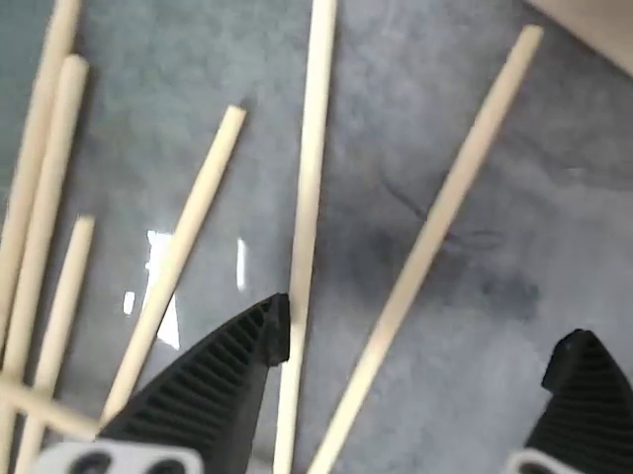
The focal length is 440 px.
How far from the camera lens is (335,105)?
0.115 metres

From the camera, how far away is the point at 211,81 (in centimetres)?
11.4

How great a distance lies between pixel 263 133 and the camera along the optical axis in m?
0.117

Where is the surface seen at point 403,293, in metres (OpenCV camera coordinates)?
(0.022, 0.016, 0.126)

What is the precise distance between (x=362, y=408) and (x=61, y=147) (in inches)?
4.42

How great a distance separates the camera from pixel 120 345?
0.134 metres

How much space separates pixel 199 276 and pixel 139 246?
1.8cm

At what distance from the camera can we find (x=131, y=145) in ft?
0.391

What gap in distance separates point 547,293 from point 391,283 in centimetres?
4.4

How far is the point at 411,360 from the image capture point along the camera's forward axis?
13.2cm

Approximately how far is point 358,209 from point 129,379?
0.281 feet

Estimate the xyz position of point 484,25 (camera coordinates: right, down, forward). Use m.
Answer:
(0.038, -0.052, 0.109)

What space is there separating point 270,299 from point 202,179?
37 millimetres

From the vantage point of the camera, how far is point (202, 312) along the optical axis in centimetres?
13.1

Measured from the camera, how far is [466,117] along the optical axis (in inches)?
4.50

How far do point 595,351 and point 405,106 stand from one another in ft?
0.235

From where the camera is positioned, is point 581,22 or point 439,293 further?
point 439,293

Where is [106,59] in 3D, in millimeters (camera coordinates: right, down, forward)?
(-56, -45, 114)

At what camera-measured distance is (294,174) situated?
11.9 centimetres
